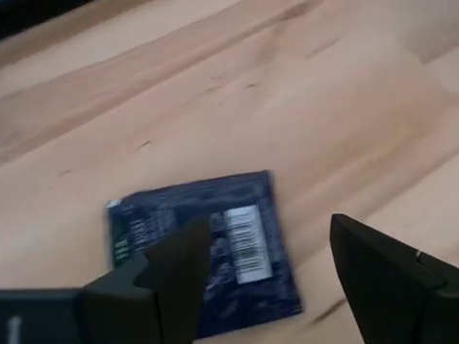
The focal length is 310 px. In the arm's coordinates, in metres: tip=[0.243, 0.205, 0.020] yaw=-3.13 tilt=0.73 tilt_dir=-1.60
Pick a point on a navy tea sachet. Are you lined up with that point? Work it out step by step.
Navy tea sachet: at (220, 259)
Spot straight below the gripper: (266, 241)
Error right in the image ≈ -0.019 m
Error up in the image ≈ -0.008 m
Image right, in the arm's axes = (cos(yaw), sin(yaw)) = (cos(-3.13), sin(-3.13)) = (-1.000, -0.012)
Image up, in the arm's axes = (-sin(yaw), cos(yaw)) = (0.012, -1.000)
Move = error right · image right + error up · image up = -0.019 · (-1.000, -0.012) + (-0.008) · (0.012, -1.000) = (0.019, 0.008) m
Goal = tip + move = (0.243, 0.205) + (0.019, 0.008) = (0.262, 0.213) m
Length of the move = √(0.019² + 0.008²) = 0.021 m
Lined up (within 0.02 m)? 0.021 ≥ 0.02, so no
